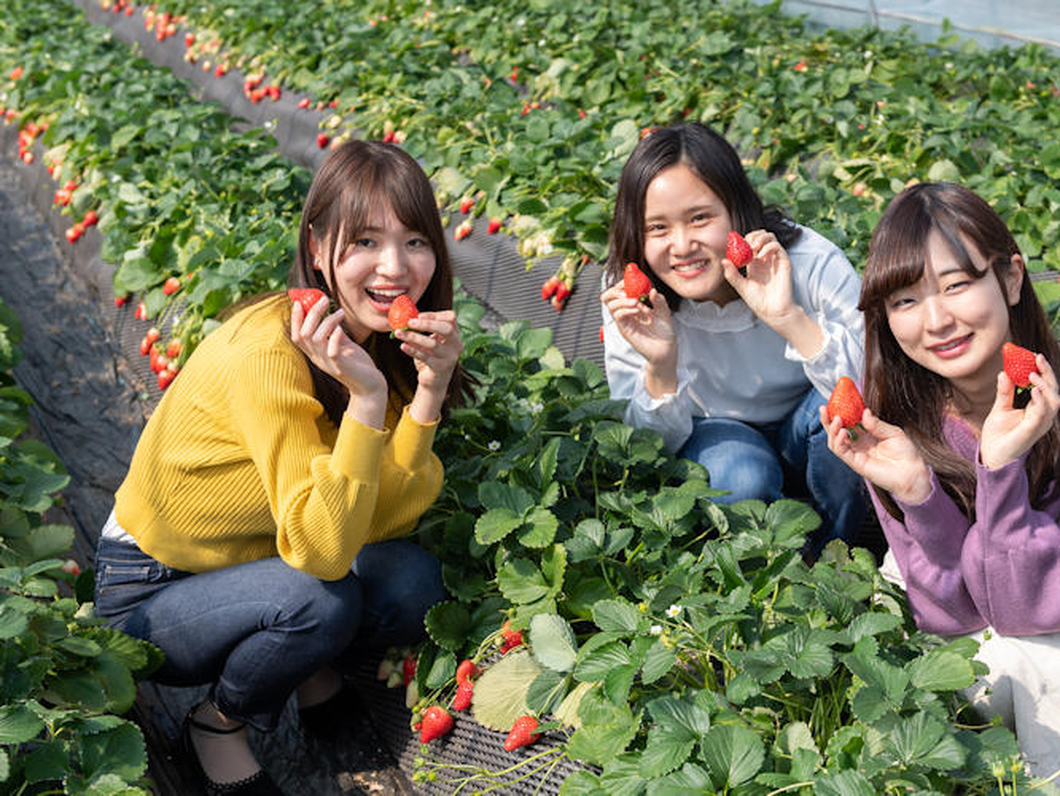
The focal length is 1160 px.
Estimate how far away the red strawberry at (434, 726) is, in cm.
202.3
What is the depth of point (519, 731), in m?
1.85
